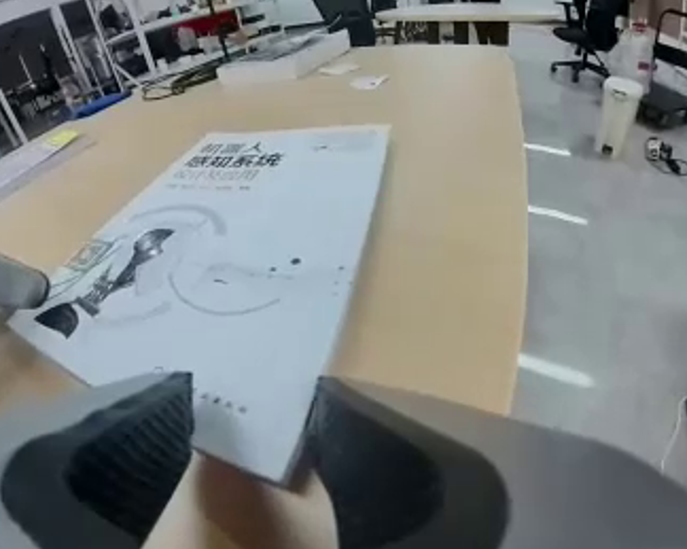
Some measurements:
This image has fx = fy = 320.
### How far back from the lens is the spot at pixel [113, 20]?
I'd estimate 398.6 cm.

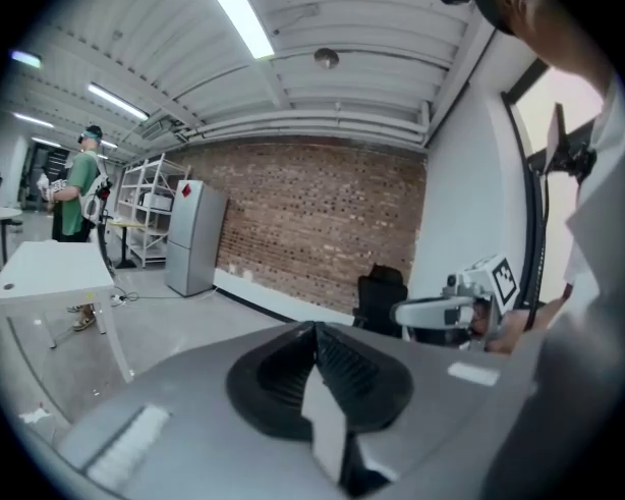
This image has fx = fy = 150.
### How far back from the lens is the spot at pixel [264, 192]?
I'd estimate 194.3 cm.

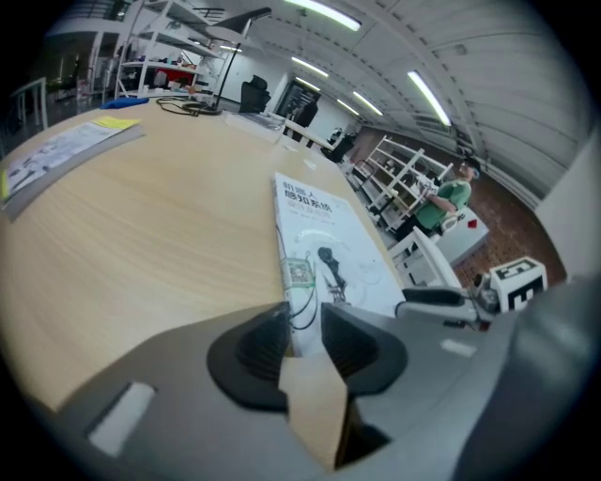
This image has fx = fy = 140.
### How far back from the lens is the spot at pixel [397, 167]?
I'd estimate 325.0 cm.

